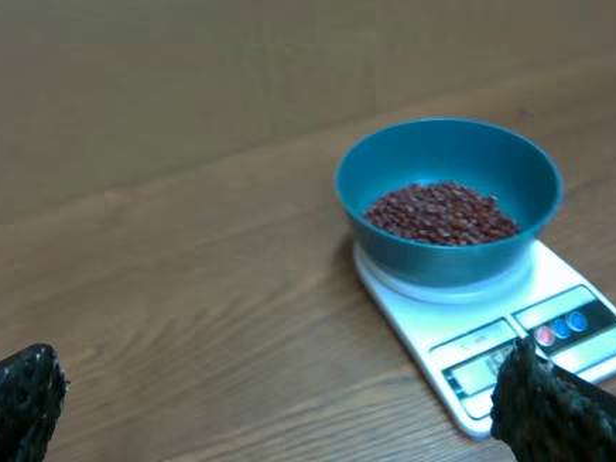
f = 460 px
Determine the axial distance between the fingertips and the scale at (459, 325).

About 20.0 cm

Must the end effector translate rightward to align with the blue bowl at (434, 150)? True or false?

True

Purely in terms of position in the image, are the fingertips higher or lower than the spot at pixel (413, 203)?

Lower

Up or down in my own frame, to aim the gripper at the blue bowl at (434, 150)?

Down

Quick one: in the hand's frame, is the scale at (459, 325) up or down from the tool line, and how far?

15.7 cm down

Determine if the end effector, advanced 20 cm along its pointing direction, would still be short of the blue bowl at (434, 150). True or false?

True

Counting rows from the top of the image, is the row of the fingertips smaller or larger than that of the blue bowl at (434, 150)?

Larger

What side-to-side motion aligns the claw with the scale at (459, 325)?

13.0 cm to the right

